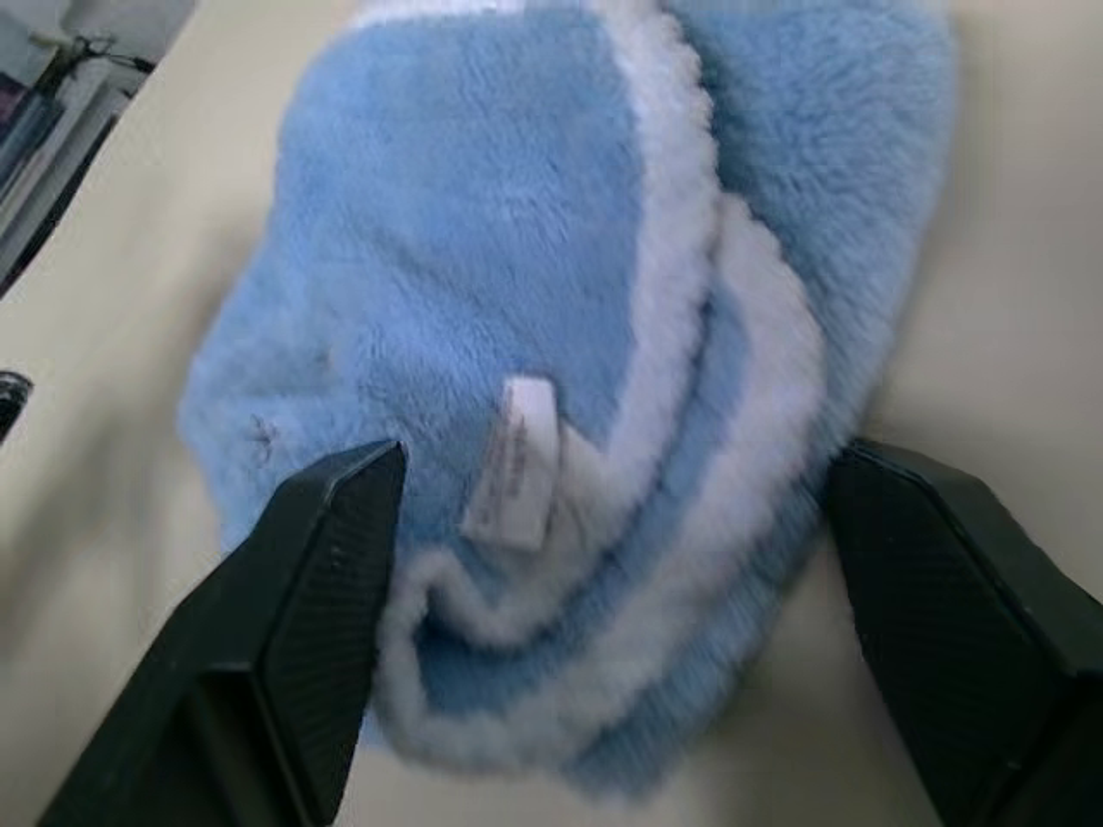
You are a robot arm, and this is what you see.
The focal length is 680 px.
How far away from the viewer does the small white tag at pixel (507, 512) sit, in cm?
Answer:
about 9.0 cm
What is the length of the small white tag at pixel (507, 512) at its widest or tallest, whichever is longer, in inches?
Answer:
about 0.9 in
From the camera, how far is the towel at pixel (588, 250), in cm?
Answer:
about 9.2 cm
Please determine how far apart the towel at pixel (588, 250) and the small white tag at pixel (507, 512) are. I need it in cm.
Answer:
about 3.7 cm
